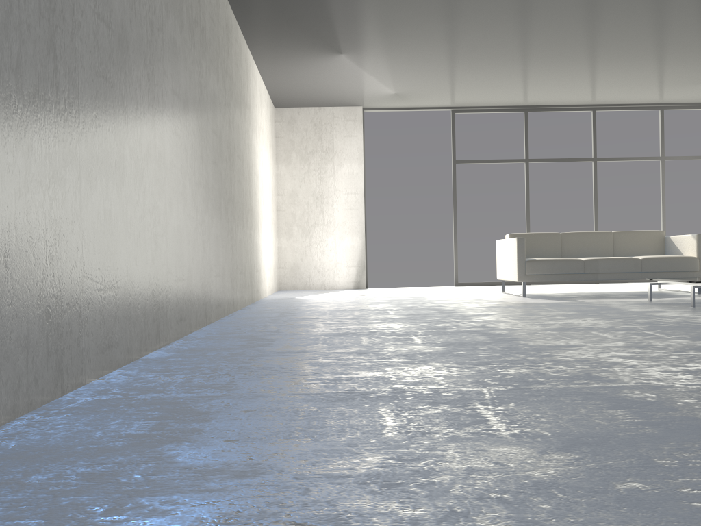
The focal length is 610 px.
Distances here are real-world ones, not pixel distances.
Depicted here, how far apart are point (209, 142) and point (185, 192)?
0.77 meters

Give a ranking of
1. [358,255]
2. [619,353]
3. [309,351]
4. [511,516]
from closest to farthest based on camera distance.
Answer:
[511,516] < [619,353] < [309,351] < [358,255]

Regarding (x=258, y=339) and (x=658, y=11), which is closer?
(x=258, y=339)

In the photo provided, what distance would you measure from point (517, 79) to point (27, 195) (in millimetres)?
6536

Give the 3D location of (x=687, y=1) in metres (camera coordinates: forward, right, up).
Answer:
(5.07, 2.81, 2.18)

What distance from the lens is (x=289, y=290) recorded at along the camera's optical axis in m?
8.26

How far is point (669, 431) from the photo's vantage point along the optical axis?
1.37 metres

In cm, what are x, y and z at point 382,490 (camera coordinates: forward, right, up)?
(106, 6, -40)

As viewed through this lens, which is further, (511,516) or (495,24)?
(495,24)

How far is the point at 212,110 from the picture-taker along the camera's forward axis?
4185 mm

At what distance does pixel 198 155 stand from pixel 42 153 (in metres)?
1.99

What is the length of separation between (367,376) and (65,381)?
3.17 ft

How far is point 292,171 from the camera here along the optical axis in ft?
27.2

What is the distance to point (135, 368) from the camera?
233 centimetres

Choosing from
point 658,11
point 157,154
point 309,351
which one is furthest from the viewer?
point 658,11

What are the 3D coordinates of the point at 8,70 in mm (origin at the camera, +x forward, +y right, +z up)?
(1598, -900, 506)

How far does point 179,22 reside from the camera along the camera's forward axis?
11.0ft

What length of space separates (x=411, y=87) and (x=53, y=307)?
628 cm

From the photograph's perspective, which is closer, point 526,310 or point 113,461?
point 113,461

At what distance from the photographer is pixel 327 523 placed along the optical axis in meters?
0.93

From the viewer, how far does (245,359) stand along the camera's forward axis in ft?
8.18

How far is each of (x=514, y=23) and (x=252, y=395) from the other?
15.7ft

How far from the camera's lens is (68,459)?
126 cm
